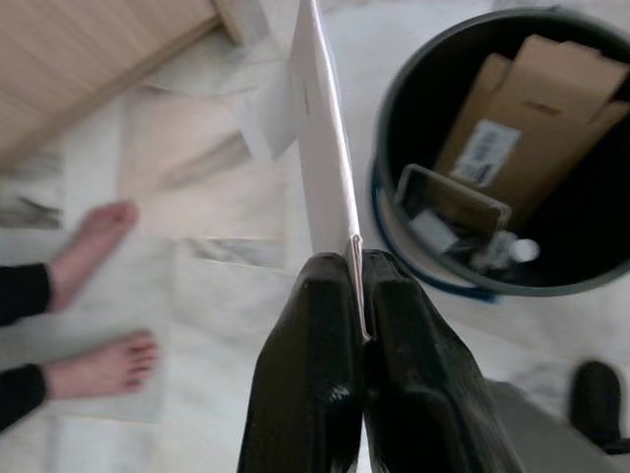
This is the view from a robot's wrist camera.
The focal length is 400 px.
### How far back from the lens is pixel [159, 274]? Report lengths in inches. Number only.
29.0

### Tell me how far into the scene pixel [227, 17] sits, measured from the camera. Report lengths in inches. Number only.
28.4

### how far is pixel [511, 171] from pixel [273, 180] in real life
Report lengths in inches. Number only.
15.5

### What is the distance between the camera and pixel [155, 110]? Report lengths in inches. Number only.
31.6

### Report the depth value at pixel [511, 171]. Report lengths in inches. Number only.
20.9

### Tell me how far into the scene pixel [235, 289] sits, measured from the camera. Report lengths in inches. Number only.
27.7

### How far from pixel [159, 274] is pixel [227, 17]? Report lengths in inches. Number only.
19.1

